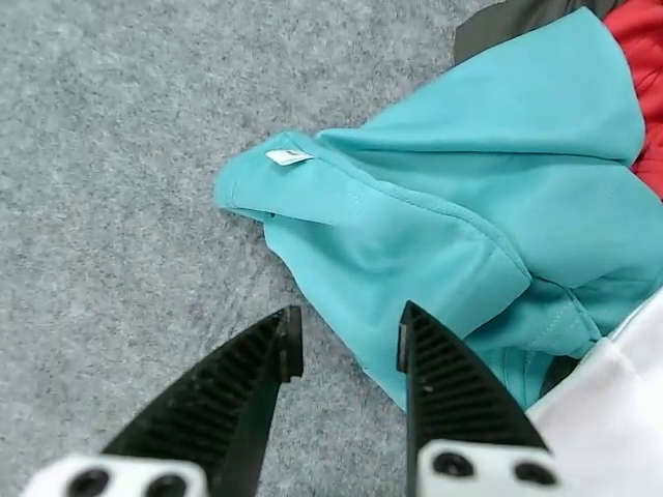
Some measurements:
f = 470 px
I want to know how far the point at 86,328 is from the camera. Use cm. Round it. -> 24
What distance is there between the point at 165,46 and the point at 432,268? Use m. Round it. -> 0.18
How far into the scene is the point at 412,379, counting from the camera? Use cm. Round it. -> 10
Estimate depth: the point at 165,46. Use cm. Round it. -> 25
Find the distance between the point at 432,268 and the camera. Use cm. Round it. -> 18
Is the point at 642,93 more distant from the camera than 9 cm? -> yes
